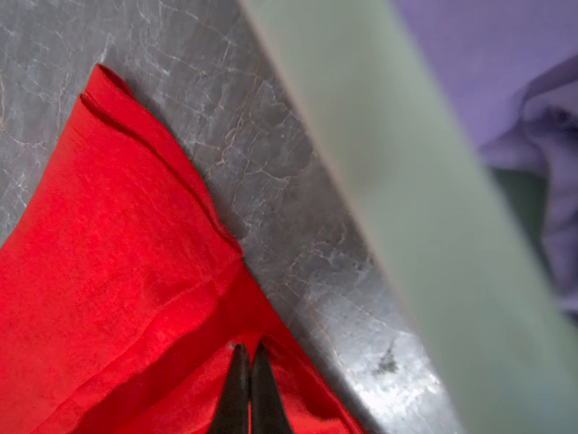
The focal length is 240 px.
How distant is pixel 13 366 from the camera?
0.562ft

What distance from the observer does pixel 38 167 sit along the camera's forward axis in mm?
144

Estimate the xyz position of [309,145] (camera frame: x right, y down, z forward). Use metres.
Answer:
(0.008, -0.028, 0.106)

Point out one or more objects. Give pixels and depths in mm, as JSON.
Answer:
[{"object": "red cloth", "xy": [99, 263], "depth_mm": 132}]

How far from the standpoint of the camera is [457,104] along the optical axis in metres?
0.089

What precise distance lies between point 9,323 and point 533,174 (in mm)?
337

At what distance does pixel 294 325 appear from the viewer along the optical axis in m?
0.118

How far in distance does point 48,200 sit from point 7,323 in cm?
12.6

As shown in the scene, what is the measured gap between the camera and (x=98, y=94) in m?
0.119

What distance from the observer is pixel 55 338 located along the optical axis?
0.152 metres

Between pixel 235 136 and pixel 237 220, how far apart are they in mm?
37

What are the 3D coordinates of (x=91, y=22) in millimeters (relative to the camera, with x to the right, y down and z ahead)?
(-111, -102, 121)

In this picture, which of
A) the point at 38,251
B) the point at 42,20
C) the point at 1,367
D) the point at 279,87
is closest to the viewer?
the point at 279,87

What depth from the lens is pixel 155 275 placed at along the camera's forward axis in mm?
125

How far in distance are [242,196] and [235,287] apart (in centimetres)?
4.4

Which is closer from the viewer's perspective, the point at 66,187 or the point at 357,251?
the point at 357,251

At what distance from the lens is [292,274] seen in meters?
0.115

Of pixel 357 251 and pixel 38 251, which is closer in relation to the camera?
pixel 357 251
